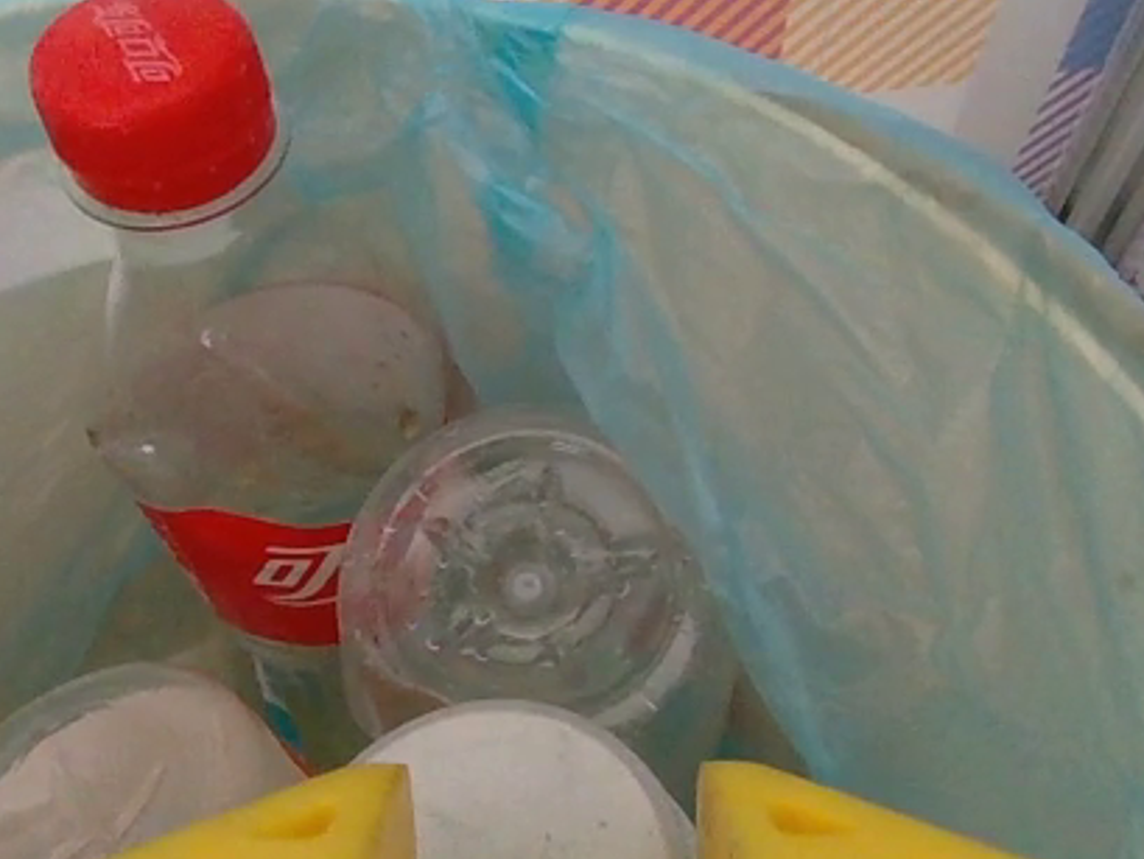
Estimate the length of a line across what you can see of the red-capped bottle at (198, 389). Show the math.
Real size ~ 5.8 cm
Edge pixels: (98, 452), (380, 276)
Apparent size = sqrt((380 - 98)**2 + (452 - 276)**2) = 332 px
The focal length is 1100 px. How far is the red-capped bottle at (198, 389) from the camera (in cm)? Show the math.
Depth = focal length * real size / apparent size = 1100 * 5.8 / 332 = 19.2 cm
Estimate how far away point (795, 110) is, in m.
0.153
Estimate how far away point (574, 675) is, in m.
0.157
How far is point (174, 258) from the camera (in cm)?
16.0
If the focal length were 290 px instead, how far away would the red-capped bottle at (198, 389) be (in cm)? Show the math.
Depth = focal length * real size / apparent size = 290 * 5.8 / 332 = 5.1 cm
